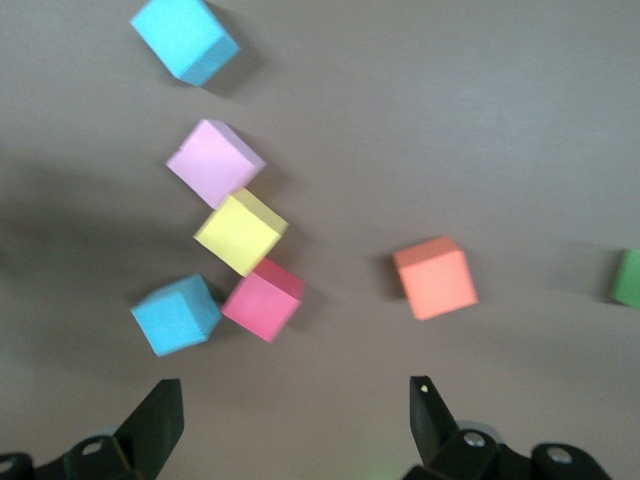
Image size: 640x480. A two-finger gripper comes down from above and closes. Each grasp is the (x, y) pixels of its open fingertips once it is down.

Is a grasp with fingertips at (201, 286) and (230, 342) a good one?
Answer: No

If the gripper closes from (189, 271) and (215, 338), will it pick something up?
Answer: Yes

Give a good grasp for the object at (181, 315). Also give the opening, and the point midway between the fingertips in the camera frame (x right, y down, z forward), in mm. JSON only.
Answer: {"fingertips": [[149, 286], [216, 331]], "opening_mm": 90, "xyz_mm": [-156, 76, 435]}

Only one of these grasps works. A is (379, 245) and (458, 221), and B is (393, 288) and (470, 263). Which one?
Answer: B

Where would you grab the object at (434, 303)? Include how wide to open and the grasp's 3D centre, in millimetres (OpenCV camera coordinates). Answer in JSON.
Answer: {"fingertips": [[394, 289], [470, 262]], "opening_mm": 85, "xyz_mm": [117, 37, 415]}

